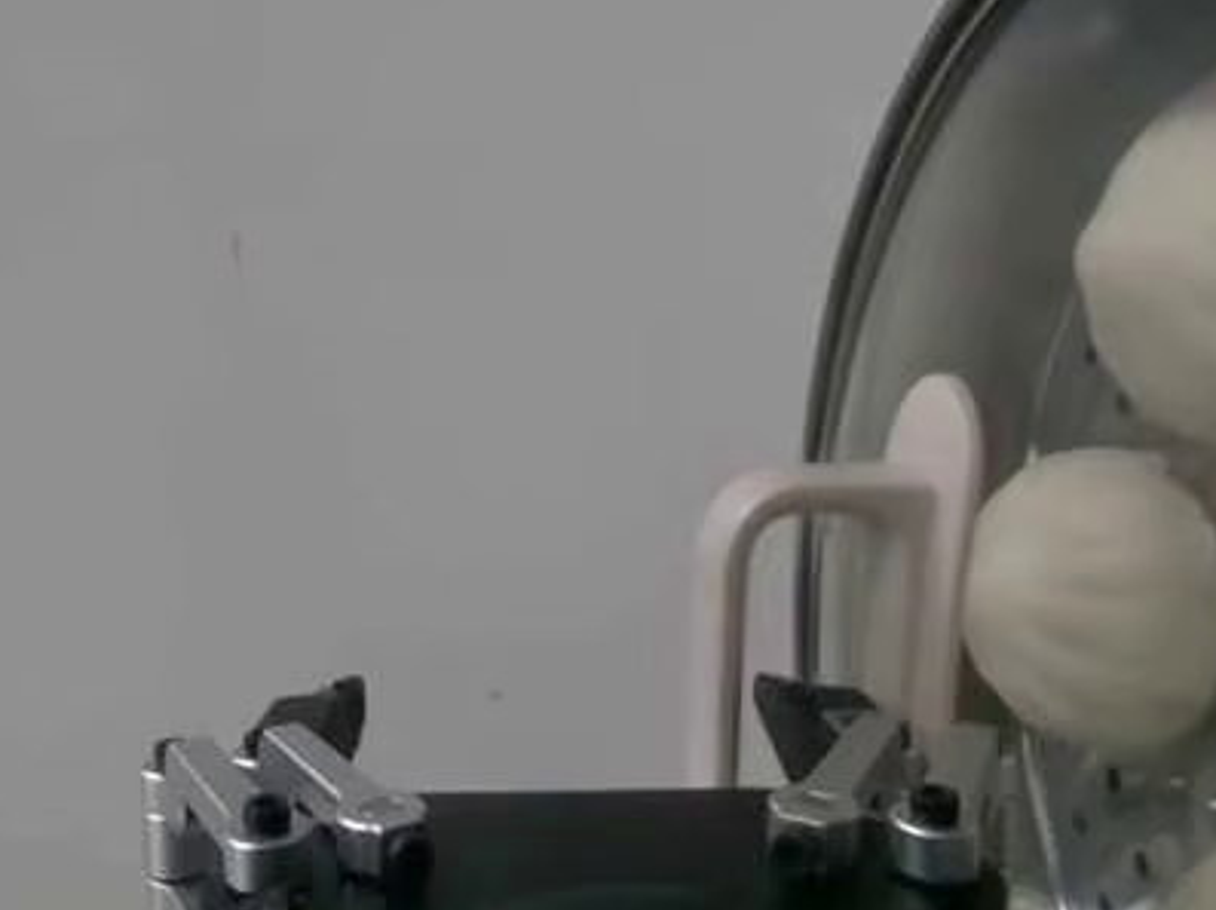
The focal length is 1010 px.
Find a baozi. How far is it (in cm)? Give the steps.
Location: (1091, 602)
Opposite edges: (1096, 448), (1096, 752)
Apparent size = 752 - 448 = 304 px
Actual size: about 7.6 cm
Depth = focal length * actual size / apparent size = 1010 * 7.6 / 304 = 25.2 cm
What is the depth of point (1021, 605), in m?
0.25
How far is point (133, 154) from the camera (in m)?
0.50
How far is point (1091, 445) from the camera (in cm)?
25.7
